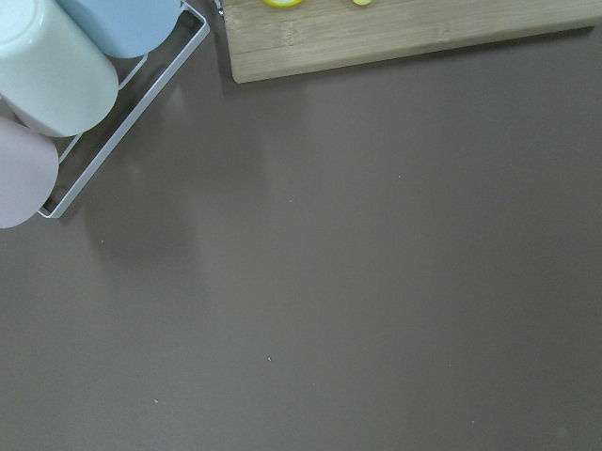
Camera-to-point at (567, 247) range? 15.2 in.
Camera-to-point at (92, 41) range? 11.8 in.
Camera-to-point at (385, 209) range? 15.5 in.
Camera-to-point at (443, 236) range? 15.4 in.
Camera-to-point at (134, 133) range? 15.8 in.
Camera-to-point at (350, 120) range? 15.5 in.
